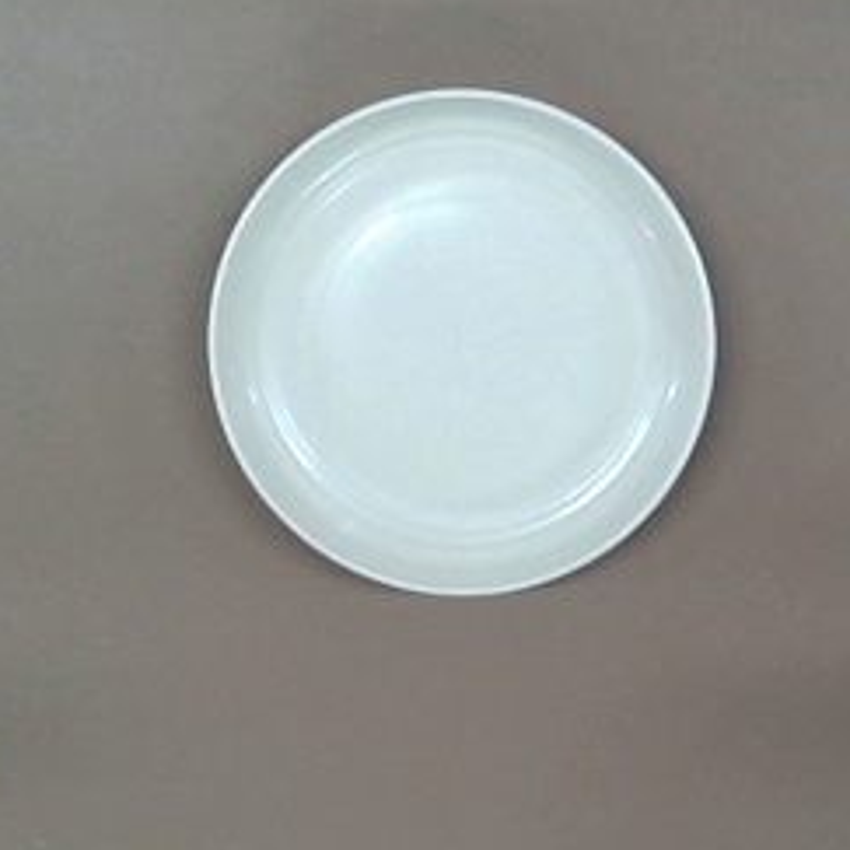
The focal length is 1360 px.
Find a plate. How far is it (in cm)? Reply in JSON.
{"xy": [463, 309], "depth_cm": 54.7}
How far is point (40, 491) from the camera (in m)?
0.564
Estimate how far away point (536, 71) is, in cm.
53.4
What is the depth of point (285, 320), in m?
0.544
